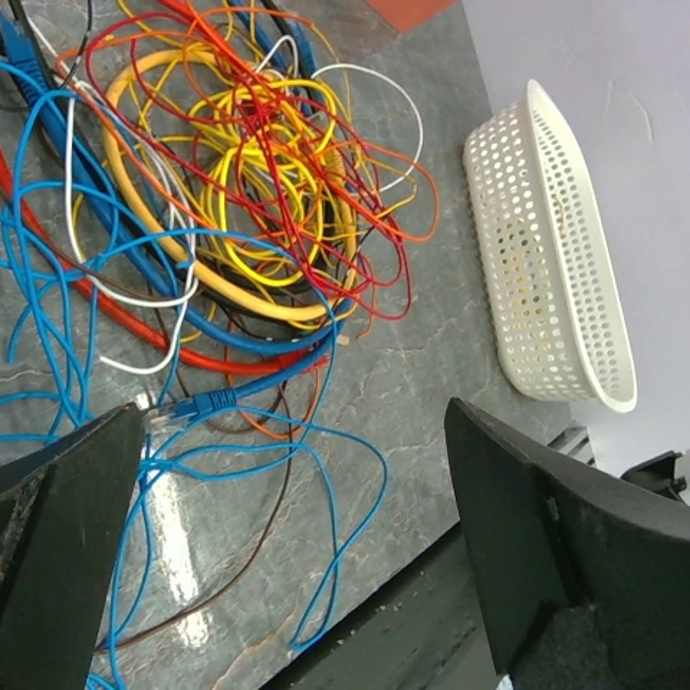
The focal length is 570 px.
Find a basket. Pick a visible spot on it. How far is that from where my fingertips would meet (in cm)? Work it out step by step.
Where the fingertips would meet: pixel (292, 417), depth ≈ 14.9 cm
Basket: pixel (557, 312), depth ≈ 51.7 cm
Ahead = object depth − fingertip depth = 51.7 − 14.9 = 36.8 cm
Right of the fingertips ≈ 24.0 cm
Down from the fingertips ≈ -5.0 cm
Straight-line distance = √(ahead² + right² + down²) = √(36.8² + 24.0² + (-5.0)²) = 44.2 cm
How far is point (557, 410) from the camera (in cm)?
69.0
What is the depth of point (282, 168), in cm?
31.4
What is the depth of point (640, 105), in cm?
69.8
